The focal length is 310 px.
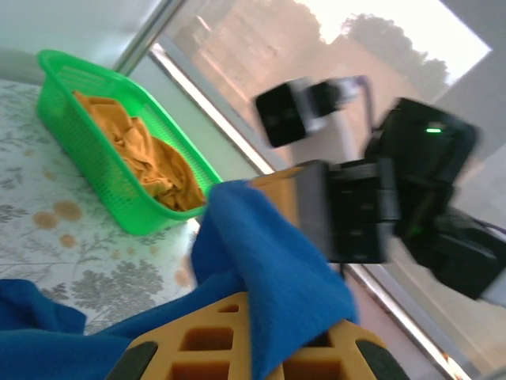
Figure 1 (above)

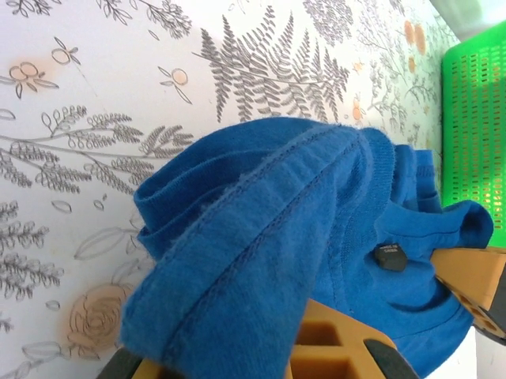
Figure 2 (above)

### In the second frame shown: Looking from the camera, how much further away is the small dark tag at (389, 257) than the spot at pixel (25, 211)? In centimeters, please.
4.6 cm.

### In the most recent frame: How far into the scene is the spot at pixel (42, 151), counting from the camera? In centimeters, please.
11.4 cm.

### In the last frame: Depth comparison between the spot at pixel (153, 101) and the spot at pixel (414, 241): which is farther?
The spot at pixel (414, 241).

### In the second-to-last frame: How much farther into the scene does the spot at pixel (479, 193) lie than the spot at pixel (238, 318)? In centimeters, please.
59.1 cm.

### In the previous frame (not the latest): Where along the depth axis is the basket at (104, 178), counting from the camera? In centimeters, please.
47.8 cm.

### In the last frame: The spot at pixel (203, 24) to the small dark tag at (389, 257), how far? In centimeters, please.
15.5 cm.

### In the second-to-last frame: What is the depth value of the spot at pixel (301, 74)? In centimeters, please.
68.4 cm.

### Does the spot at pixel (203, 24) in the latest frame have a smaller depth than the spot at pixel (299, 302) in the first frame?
Nope.

